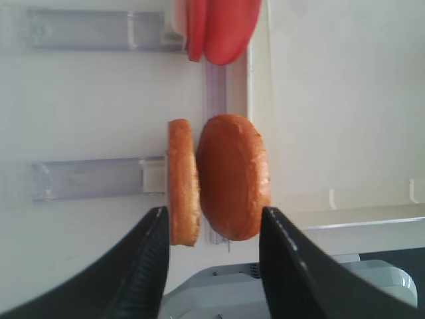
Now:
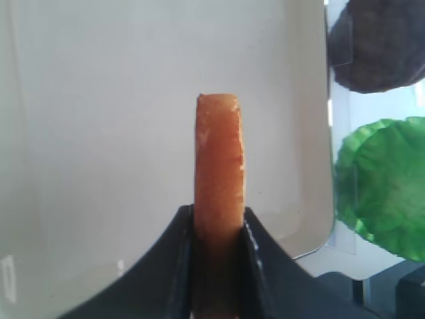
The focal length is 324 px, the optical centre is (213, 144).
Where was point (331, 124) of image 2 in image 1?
out of view
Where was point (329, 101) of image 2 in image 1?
out of view
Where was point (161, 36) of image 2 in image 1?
[348, 45]
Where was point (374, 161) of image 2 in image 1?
out of view
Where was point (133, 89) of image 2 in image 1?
[327, 81]
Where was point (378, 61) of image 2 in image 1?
out of view
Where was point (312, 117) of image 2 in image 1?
out of view
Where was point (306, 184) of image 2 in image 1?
out of view
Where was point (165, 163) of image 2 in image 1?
[344, 132]
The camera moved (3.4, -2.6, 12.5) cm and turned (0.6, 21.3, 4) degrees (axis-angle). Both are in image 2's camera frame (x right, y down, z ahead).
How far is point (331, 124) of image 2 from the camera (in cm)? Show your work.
In image 1: out of view, so can't triangulate
Depth ≈ 29.0 cm
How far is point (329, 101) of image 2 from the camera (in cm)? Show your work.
In image 1: out of view, so can't triangulate
Depth ≈ 28.5 cm
